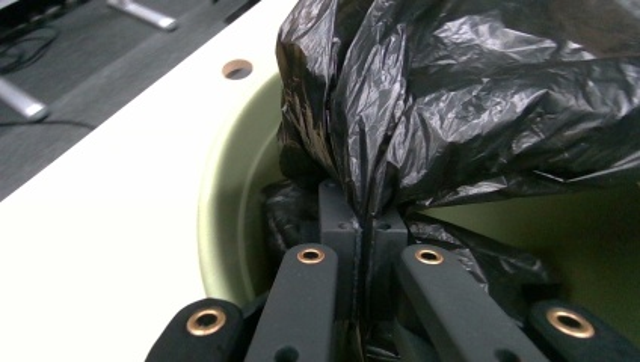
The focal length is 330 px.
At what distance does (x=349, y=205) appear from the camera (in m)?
0.086

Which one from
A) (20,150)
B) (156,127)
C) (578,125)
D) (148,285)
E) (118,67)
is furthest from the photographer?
(118,67)

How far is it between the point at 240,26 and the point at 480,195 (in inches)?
21.34

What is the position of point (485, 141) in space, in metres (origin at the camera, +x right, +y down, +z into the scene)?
(0.040, -0.010, 0.079)

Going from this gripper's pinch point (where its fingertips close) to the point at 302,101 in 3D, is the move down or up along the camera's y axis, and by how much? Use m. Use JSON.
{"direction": "up", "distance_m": 0.030}

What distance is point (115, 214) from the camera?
353mm

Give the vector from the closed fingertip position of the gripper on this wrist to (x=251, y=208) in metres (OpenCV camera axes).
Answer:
(-0.041, 0.005, 0.039)

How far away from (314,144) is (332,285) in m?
0.044

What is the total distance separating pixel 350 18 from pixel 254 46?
45.6 centimetres

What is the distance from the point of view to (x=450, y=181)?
0.276 feet

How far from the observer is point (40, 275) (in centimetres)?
31.9

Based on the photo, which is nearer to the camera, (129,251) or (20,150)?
(129,251)

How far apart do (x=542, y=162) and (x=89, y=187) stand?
434mm

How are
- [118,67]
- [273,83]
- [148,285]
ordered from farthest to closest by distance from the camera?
[118,67]
[148,285]
[273,83]

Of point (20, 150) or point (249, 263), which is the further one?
point (20, 150)

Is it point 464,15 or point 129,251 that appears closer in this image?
point 464,15

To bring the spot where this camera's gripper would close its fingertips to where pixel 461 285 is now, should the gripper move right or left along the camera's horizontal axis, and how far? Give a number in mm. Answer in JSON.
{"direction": "right", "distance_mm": 17}

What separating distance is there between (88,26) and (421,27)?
2.200 meters

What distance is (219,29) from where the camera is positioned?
5.391ft

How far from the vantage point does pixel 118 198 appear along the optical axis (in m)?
0.364

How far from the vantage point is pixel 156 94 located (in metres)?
0.454

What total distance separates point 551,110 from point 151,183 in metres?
0.386

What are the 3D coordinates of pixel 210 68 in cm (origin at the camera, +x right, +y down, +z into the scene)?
(-16.0, -16.5, 47.8)

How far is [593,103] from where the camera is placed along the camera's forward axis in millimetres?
78

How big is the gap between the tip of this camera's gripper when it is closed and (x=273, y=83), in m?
0.087

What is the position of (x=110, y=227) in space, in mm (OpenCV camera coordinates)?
(-221, 49, 345)

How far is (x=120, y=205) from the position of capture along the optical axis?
0.359 metres
